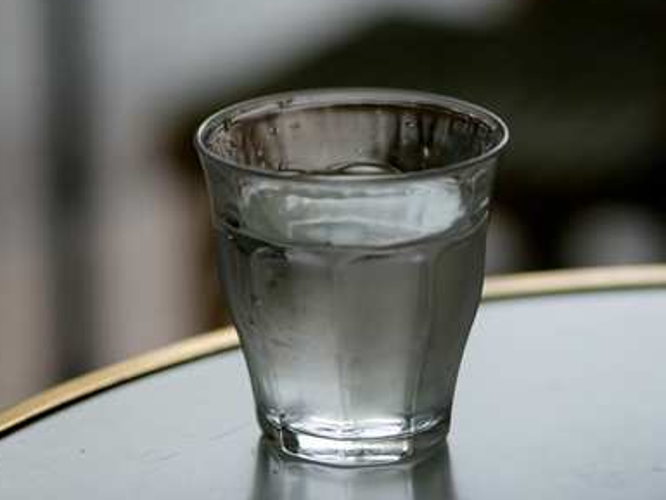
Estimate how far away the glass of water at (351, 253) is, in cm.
75.1
